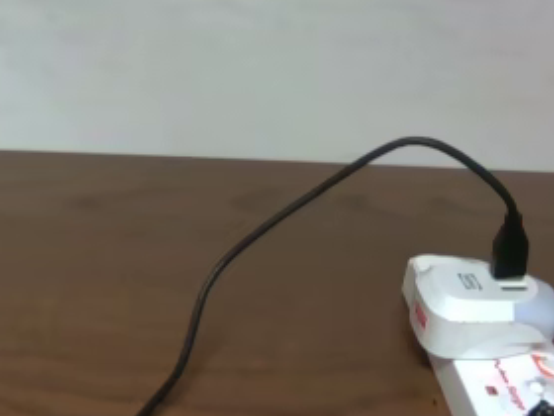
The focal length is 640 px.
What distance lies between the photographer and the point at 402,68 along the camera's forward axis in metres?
0.60

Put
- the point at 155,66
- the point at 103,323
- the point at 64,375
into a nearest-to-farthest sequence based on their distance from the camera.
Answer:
the point at 64,375 → the point at 103,323 → the point at 155,66

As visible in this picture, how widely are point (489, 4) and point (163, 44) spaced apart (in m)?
0.28

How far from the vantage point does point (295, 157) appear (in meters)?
0.63

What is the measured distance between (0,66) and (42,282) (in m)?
0.26

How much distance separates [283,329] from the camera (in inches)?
15.56

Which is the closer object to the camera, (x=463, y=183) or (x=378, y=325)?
(x=378, y=325)

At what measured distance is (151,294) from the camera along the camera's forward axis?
1.362ft

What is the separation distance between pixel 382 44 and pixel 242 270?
258mm

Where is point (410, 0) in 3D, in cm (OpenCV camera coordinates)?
(10.9, -17.2, 57.4)

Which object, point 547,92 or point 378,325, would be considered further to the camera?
point 547,92

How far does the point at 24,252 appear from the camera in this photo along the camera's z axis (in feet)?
1.47

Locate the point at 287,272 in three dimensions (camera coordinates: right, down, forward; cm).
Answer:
(0.6, 4.6, 45.5)

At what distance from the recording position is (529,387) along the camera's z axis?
0.33 meters

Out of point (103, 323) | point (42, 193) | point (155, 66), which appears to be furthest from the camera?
point (155, 66)

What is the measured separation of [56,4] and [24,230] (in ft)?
0.68

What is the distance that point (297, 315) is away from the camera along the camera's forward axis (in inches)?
16.12

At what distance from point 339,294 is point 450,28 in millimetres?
279

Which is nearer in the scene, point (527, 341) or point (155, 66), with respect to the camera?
point (527, 341)

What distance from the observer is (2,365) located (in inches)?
13.40

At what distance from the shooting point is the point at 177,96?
0.59 meters

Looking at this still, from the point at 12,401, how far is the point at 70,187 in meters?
0.26

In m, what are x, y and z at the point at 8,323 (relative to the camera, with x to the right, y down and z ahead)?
(-0.165, 0.071, 0.373)
